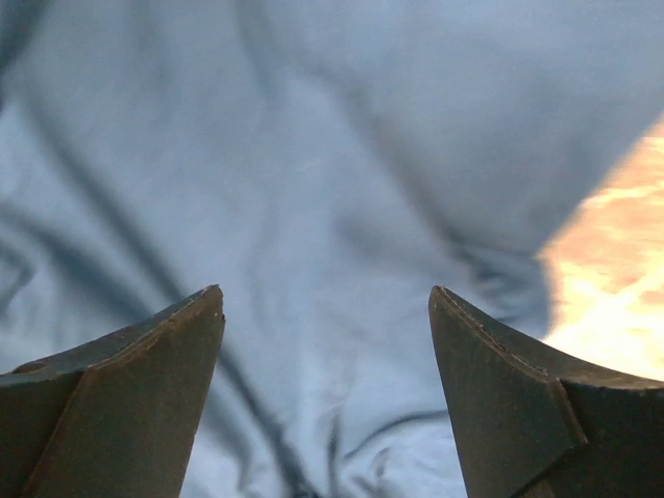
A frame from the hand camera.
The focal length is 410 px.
Please estimate how far the fabric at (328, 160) lies ahead of the gripper tips along its pointing axis. Measure in cm. Round it. Digits only. 10
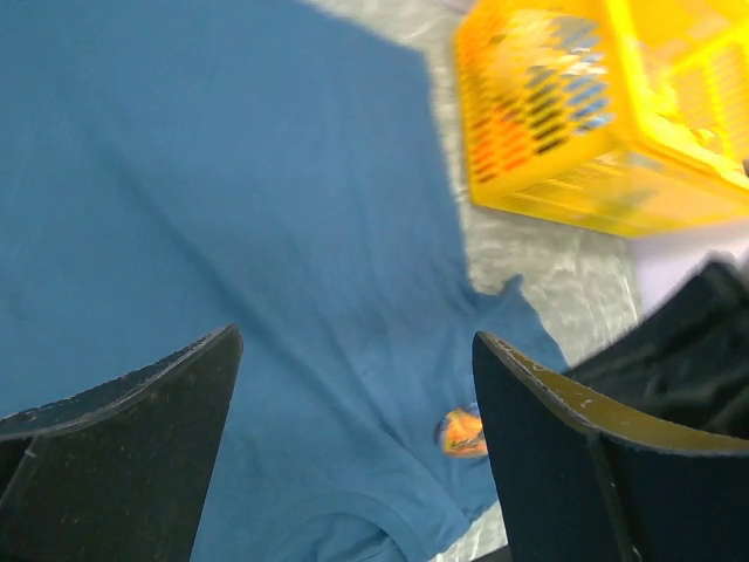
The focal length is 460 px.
Please estimate how far the basket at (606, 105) lies ahead of the gripper tips along its pointing axis. Measure in cm. Round it. Digits only. 30
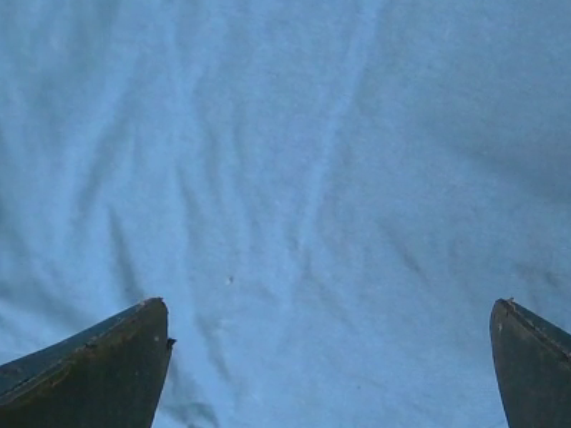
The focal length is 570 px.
Please estimate how far the cloth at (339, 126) lies ahead of the gripper tips along its pointing axis. Measure in cm. Round it. Digits only. 11
